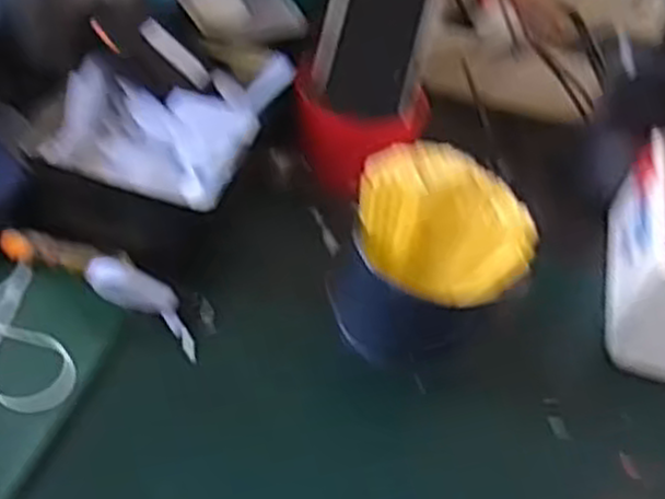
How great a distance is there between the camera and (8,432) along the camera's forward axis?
46.4cm

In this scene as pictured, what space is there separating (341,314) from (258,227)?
126mm

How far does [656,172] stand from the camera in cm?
63.0

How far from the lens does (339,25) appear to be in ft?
2.302

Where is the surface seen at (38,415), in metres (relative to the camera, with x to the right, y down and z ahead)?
(-0.177, 0.100, 0.477)

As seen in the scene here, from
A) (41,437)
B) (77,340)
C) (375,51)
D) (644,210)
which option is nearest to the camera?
(41,437)

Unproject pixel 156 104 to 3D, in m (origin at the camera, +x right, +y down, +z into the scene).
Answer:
(-0.137, -0.112, 0.646)

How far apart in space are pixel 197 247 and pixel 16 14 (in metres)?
0.273

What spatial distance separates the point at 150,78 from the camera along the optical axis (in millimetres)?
650

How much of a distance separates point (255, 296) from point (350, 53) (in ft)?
0.731

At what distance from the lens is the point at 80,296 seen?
0.549 m

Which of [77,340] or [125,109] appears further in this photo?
[125,109]

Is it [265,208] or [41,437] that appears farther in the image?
[265,208]

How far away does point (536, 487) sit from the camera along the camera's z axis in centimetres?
50.3

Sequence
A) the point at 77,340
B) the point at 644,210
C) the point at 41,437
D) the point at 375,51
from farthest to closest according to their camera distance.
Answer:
the point at 375,51 > the point at 644,210 > the point at 77,340 > the point at 41,437

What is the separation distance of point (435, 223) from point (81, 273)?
0.239 m

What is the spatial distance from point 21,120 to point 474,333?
381 millimetres

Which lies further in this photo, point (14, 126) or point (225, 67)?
point (225, 67)

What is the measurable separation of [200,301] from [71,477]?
0.159 m

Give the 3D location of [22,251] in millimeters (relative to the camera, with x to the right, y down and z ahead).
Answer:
(-217, 0, 563)

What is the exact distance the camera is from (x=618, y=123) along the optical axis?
673 mm

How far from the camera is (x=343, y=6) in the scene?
0.709 meters

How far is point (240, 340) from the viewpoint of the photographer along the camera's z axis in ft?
1.832
